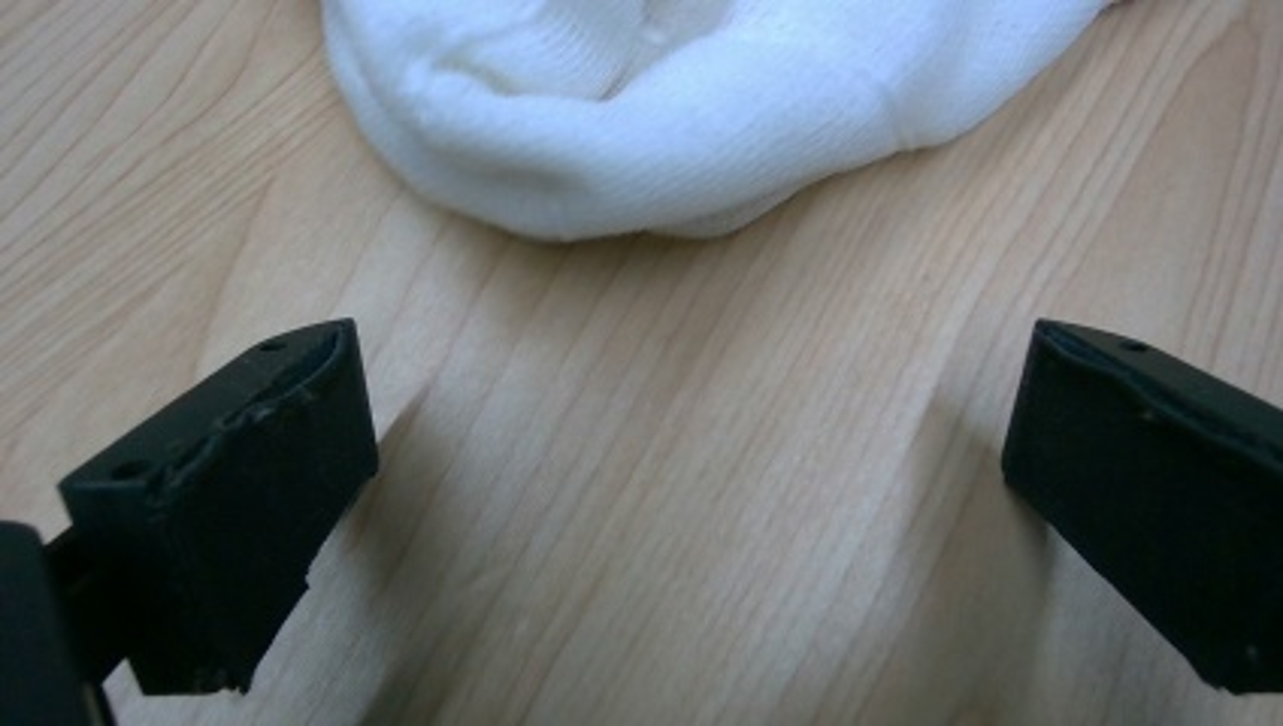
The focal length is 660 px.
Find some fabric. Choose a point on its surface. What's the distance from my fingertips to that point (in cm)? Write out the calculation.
Where the fingertips would meet: pixel (700, 375), depth ≈ 11.2 cm
Fabric: pixel (582, 116), depth ≈ 9.0 cm
Ahead = object depth - fingertip depth = 9.0 - 11.2 = -2.2 cm
Right of the fingertips ≈ -1.8 cm
Down from the fingertips ≈ -3.6 cm
Total distance = sqrt(ahead^2 + right^2 + down^2) = sqrt((-2.2)^2 + (-1.8)^2 + (-3.6)^2) = 4.6 cm
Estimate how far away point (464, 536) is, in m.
0.09
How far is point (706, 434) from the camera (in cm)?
9.7
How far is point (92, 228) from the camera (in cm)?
11.1
